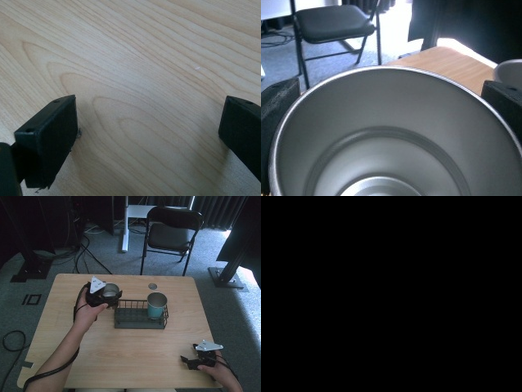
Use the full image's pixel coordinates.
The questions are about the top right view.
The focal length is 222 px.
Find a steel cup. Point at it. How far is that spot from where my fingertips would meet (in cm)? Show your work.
Where the fingertips would meet: at (388, 99), depth ≈ 11.4 cm
Steel cup: at (403, 141), depth ≈ 10.0 cm
Ahead = object depth − fingertip depth = 10.0 − 11.4 = -1.4 cm
Right of the fingertips ≈ 0.6 cm
Down from the fingertips ≈ 1.8 cm
Distance = √(ahead² + right² + down²) = √((-1.4)² + 0.6² + 1.8²) = 2.4 cm
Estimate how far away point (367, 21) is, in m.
1.152
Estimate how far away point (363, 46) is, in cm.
145.3
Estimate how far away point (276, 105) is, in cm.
7.7
